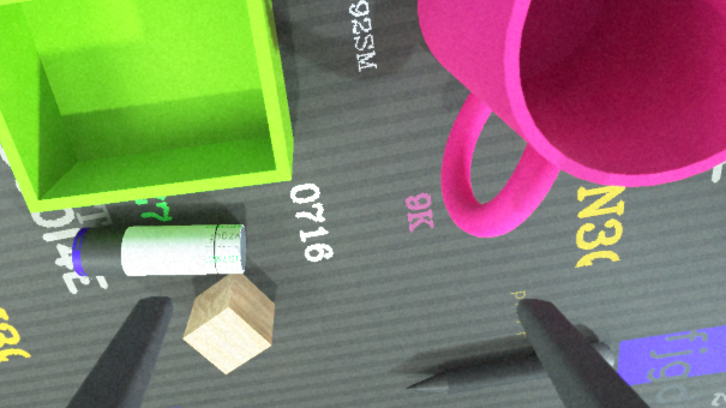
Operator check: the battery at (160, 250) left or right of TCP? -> Left.
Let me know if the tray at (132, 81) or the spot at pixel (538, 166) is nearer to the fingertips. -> The spot at pixel (538, 166).
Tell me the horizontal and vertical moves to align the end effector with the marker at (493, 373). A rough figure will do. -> 8 cm right, 12 cm down.
